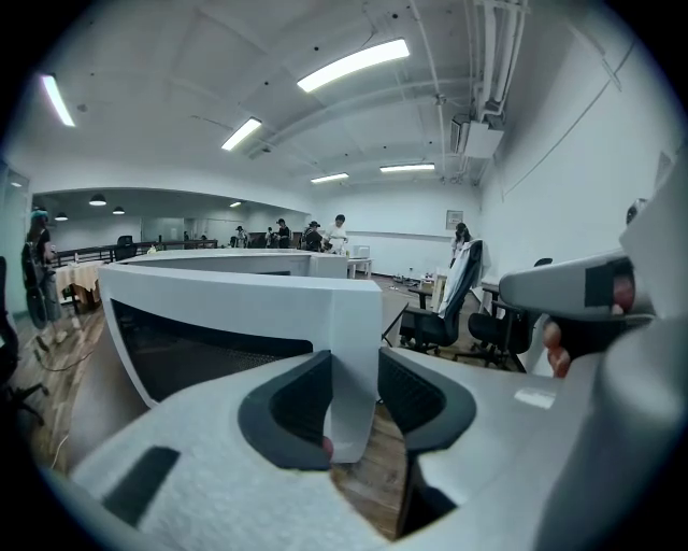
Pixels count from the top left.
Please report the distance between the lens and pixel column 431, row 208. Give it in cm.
430 cm.
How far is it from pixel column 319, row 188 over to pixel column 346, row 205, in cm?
139 cm.
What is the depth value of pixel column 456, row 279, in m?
1.11 m.
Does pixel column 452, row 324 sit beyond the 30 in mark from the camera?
Yes.
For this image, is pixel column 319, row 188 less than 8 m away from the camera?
Yes.
